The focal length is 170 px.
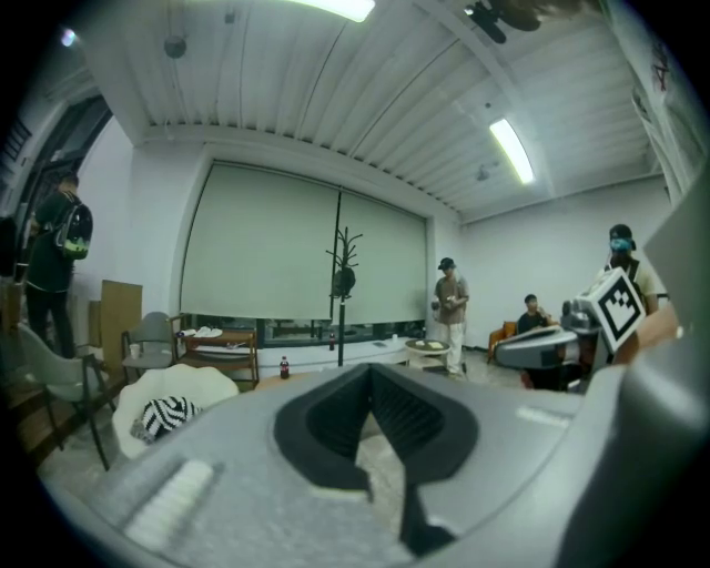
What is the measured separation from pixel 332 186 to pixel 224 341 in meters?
2.085

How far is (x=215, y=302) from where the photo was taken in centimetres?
136.4

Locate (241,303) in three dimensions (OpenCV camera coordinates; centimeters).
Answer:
(-124.0, 24.1, 149.6)

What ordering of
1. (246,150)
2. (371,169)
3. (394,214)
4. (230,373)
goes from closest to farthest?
1. (230,373)
2. (246,150)
3. (371,169)
4. (394,214)

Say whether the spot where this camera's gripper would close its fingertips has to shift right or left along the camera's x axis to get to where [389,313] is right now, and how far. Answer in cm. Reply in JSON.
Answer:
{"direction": "right", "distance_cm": 39.6}

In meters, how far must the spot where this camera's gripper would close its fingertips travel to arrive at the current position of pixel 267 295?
1.831

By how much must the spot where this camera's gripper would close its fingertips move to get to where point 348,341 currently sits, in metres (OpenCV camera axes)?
(-0.186, 0.784, 2.094)

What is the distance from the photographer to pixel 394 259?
247.8cm

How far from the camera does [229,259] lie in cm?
145.4

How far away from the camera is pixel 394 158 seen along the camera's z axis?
74.07 inches

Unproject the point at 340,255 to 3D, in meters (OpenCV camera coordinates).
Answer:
(-0.275, -0.306, 2.076)

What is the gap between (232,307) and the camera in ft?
4.744

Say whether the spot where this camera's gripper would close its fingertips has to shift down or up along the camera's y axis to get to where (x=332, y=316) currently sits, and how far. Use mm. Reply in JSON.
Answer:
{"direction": "down", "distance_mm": 389}

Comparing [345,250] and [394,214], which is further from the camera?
[394,214]

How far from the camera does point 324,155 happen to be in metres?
1.726

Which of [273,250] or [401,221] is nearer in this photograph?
[273,250]

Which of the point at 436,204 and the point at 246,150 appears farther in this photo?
the point at 436,204

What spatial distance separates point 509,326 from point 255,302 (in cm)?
356.8

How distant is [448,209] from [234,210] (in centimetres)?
346.0

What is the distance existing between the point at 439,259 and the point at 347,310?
182.0 centimetres

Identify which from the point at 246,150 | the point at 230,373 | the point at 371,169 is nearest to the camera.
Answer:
the point at 230,373

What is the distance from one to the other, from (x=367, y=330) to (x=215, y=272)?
2.118 m

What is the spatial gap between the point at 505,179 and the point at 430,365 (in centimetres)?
286.5

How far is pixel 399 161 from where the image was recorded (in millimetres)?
1928

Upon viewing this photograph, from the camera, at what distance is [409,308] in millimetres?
2562

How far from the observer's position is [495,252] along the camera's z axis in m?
2.641

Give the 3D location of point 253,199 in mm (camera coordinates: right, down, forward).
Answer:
(-1226, -916, 1591)
